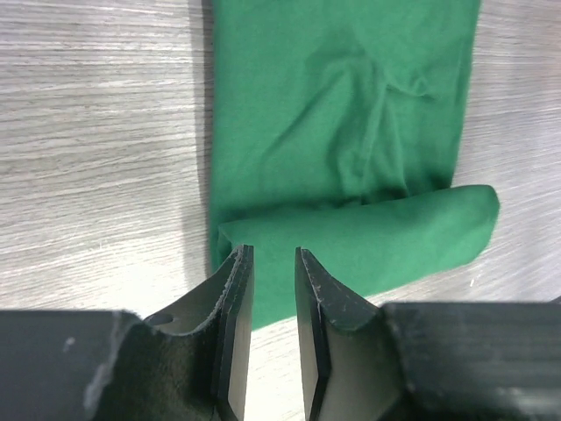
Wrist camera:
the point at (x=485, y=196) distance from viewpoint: 283 mm
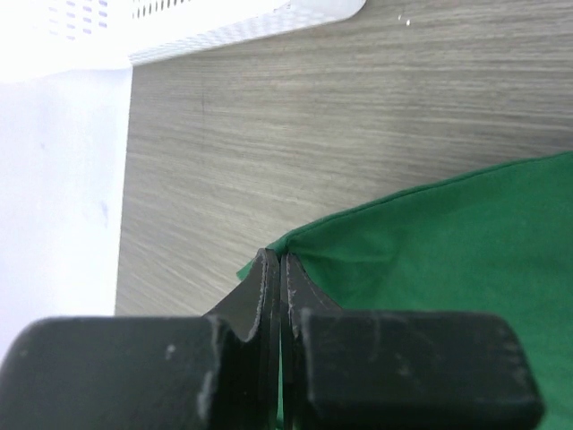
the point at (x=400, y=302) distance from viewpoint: 210 mm
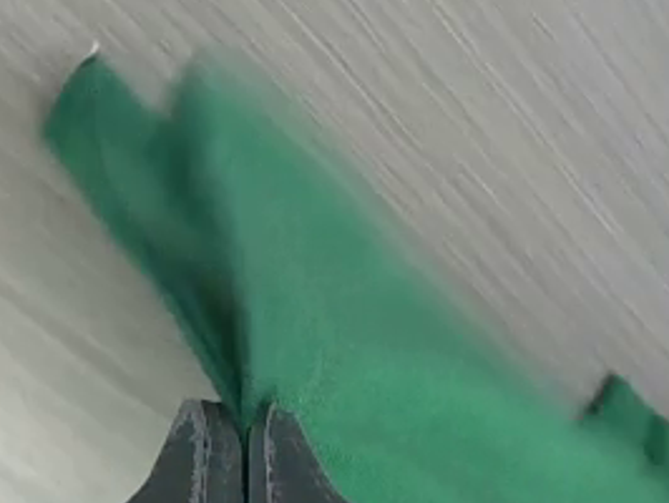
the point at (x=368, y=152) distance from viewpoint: 526 mm
